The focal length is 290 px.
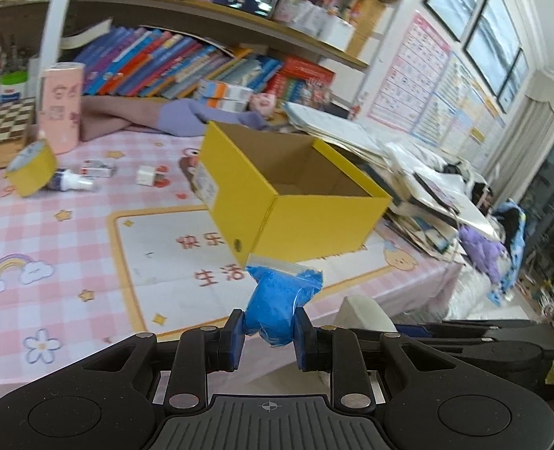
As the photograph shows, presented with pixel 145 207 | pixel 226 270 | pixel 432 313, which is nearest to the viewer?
pixel 226 270

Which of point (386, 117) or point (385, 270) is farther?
point (386, 117)

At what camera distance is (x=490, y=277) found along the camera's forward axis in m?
1.638

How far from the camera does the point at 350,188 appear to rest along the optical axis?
0.511 m

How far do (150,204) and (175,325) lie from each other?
0.672 feet

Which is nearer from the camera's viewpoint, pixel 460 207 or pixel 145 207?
pixel 145 207

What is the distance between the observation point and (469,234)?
1604 mm

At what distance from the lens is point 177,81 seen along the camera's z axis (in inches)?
27.39

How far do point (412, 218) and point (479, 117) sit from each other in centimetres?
229.4

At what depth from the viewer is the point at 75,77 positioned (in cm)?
36.2

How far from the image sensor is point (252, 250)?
13.76 inches

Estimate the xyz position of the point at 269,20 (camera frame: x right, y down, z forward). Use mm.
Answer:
(-16, -532, 629)

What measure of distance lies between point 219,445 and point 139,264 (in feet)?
1.005

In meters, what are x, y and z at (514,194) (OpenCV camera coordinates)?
(2.897, -0.439, 2.707)

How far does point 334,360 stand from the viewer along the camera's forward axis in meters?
0.077

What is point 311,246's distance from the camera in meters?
0.411

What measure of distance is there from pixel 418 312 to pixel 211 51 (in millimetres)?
967

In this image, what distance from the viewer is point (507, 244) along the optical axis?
7.413 feet

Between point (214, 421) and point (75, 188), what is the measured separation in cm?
42.7

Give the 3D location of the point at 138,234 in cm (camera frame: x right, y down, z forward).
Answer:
(-17.8, 1.0, 34.8)

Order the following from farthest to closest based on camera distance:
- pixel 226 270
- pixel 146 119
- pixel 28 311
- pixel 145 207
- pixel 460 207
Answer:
pixel 460 207, pixel 146 119, pixel 145 207, pixel 226 270, pixel 28 311

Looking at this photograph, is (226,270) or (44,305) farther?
(226,270)

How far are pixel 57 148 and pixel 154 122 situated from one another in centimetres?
23.1
